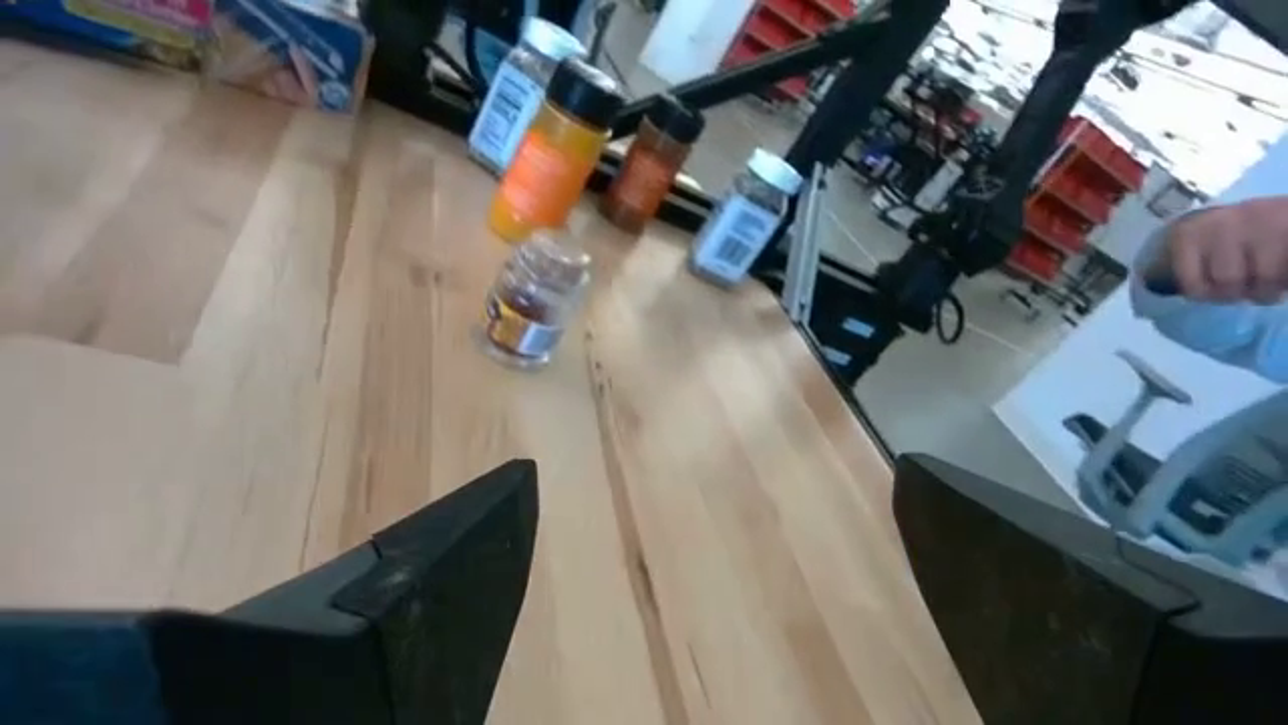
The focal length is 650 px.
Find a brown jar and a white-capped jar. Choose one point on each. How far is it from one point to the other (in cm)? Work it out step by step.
Brown jar: pixel (673, 123), depth ≈ 49.7 cm
White-capped jar: pixel (735, 232), depth ≈ 51.5 cm
Difference across the image ≈ 9.4 cm
Depth difference = 51.5 - 49.7 = 1.8 cm
Distance = √(difference across the image² + depth difference²) = √(9.4² + 1.8²) = 9.6 cm
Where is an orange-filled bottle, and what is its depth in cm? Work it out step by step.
Pixel: (544, 182)
Edges: (513, 243), (599, 72)
Apparent size = √((599 - 513)² + (243 - 72)²) = 191 px
True size ≈ 11.5 cm
Depth = focal length · true size / apparent size = 650 · 11.5 / 191 = 39.1 cm
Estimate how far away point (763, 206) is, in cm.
50.3
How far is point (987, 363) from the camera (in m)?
3.661
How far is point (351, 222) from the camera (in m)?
0.342
